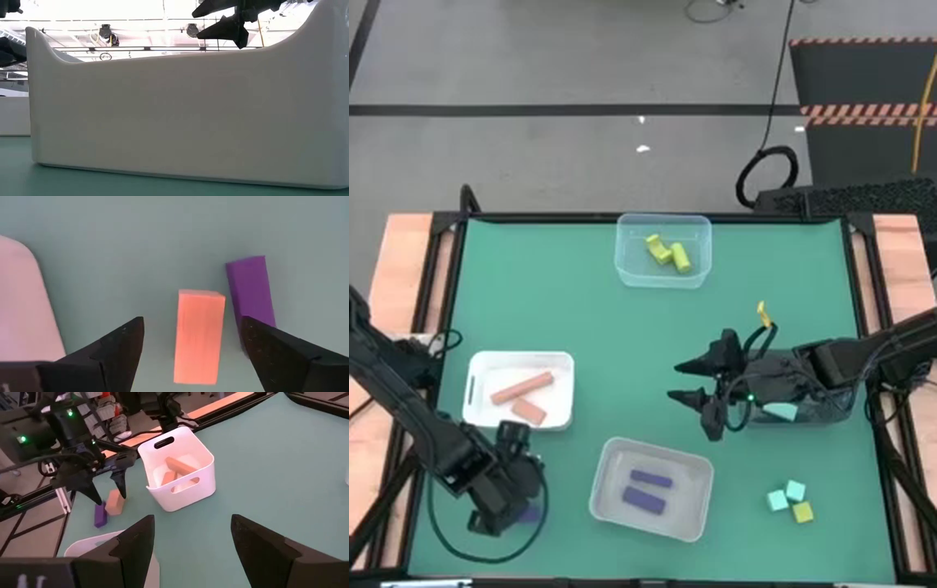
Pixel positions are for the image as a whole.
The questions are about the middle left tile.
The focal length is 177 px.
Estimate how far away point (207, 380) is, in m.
0.112
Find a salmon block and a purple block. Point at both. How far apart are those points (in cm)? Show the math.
Salmon block: pixel (199, 336), depth ≈ 10.6 cm
Purple block: pixel (253, 299), depth ≈ 11.8 cm
Difference in the image plane ≈ 4.3 cm
Depth difference = 11.8 - 10.6 = 1.2 cm
Straight-line distance = √(difference in the image plane² + depth difference²) = √(4.3² + 1.2²) = 4.5 cm
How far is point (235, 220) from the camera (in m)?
0.125
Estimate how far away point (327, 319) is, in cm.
13.7
